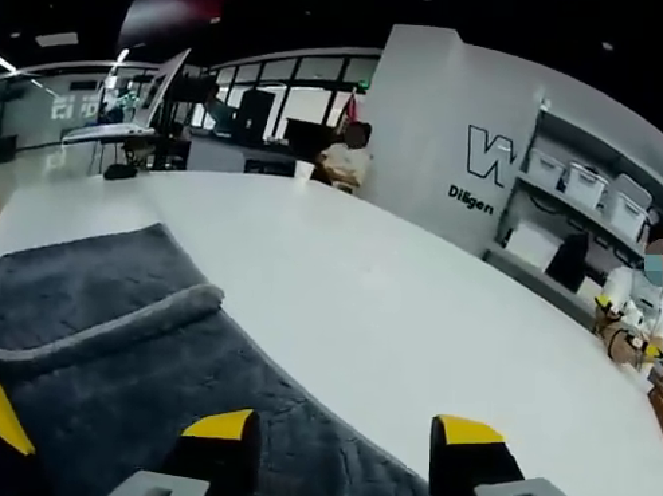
Which one is deeper in the image, the white table at <428, 342> or the point at <180, 367>?
the white table at <428, 342>

How much farther from the camera is the point at <340, 46> than the point at <553, 138>?
176.7 cm

How far do you reckon the point at <180, 367> is from the white table at <428, 342>?
26.7 cm

At what distance from the camera does the point at <387, 326> appear?
31.8 cm

nearer the camera? the point at <234, 313> or the point at <447, 199>
the point at <234, 313>

The point at <380, 166>: less than 450 cm from camera? Yes or no?
yes

